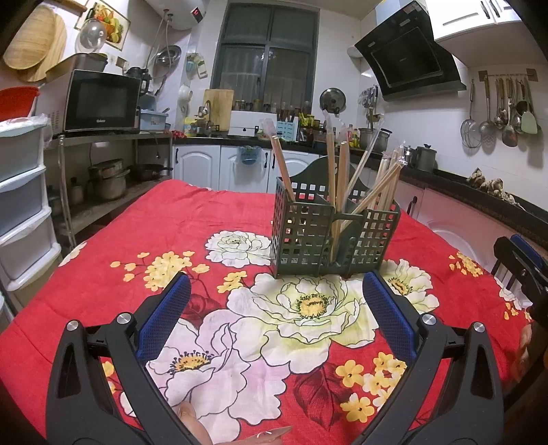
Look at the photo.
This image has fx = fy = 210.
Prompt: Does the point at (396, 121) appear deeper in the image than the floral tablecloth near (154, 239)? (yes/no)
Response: Yes.

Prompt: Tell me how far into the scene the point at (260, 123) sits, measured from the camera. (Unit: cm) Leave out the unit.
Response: 207.3

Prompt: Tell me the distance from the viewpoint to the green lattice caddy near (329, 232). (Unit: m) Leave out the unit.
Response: 0.267

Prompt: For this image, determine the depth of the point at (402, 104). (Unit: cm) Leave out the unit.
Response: 129.3

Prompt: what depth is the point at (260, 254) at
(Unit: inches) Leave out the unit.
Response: 12.7

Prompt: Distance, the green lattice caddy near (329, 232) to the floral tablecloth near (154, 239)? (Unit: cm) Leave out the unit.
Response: 27.7

